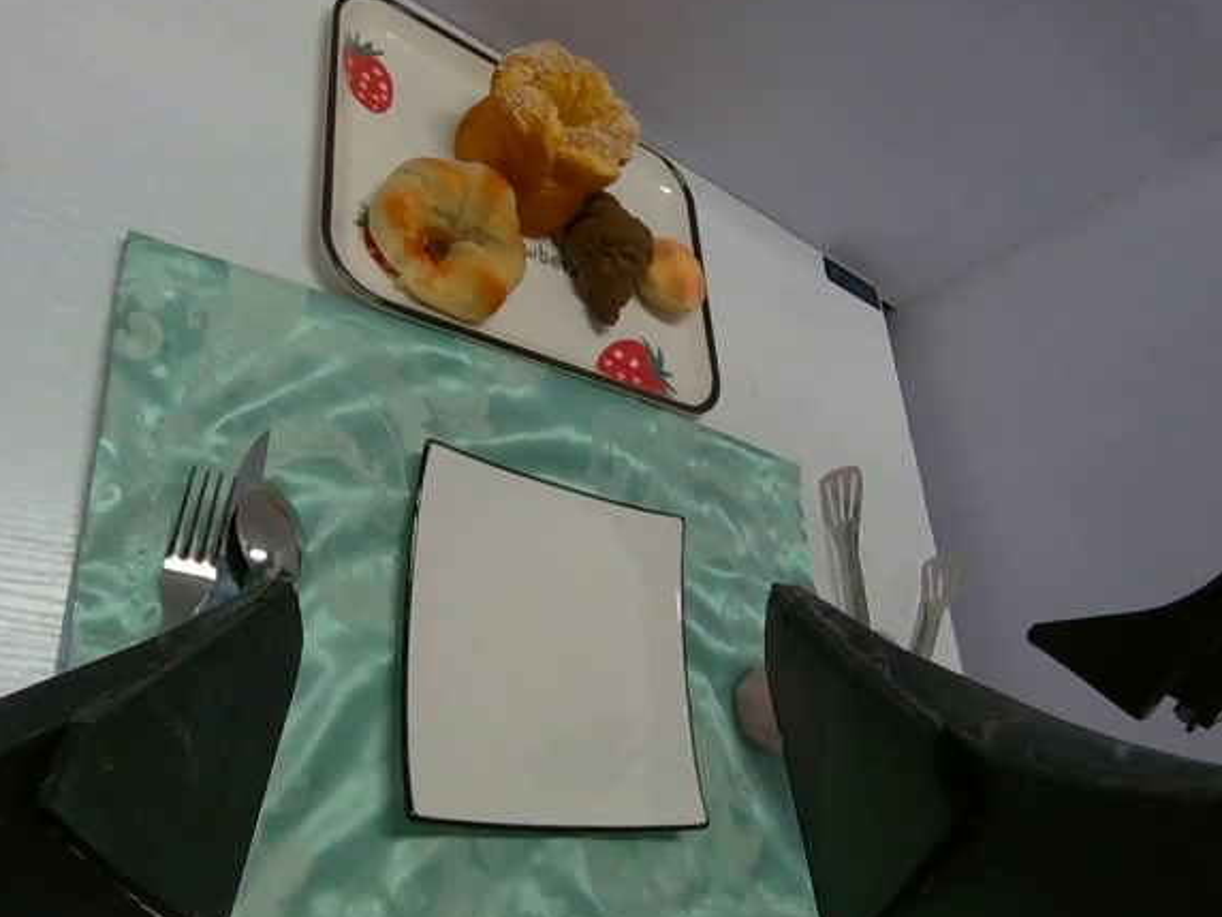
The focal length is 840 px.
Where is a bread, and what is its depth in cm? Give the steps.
Position in the image: (443, 216)
Endpoints: (387, 178), (515, 285)
Size in pixels = √((515 - 387)² + (285 - 178)²) = 167 px
Actual size ≈ 10.5 cm
Depth = focal length · actual size / size in pixels = 840 · 10.5 / 167 = 52.8 cm
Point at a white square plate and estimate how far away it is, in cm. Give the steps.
Position in the image: (543, 618)
Endpoints: (555, 486), (555, 828)
Size in pixels = 828 - 486 = 342 px
Actual size ≈ 21.2 cm
Depth = focal length · actual size / size in pixels = 840 · 21.2 / 342 = 52.1 cm
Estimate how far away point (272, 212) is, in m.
0.50
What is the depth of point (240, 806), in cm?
12.2
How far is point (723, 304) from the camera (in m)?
0.78
